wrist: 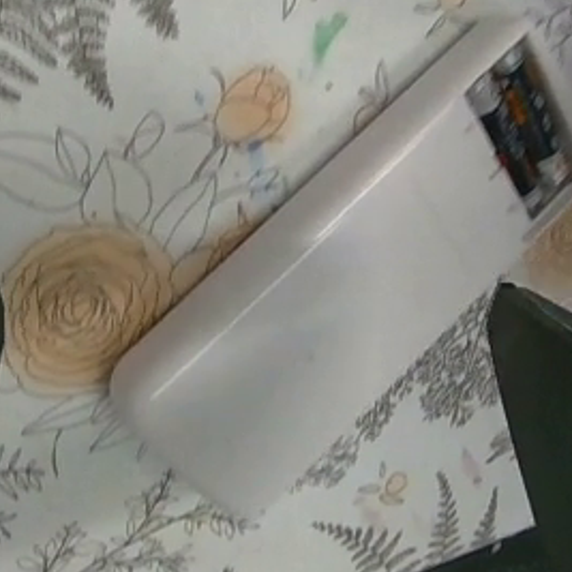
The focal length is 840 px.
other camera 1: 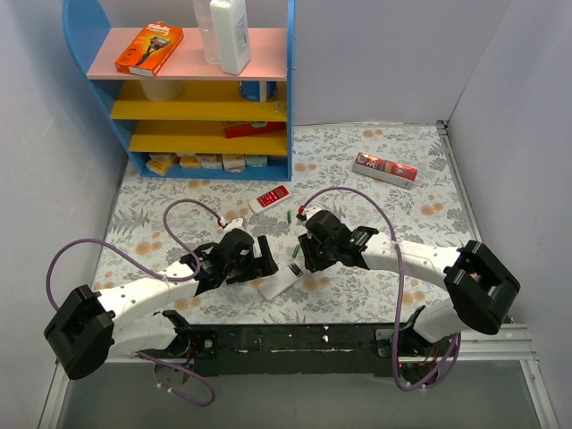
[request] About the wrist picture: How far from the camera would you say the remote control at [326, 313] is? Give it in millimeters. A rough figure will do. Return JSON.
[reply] {"estimate_mm": 189}
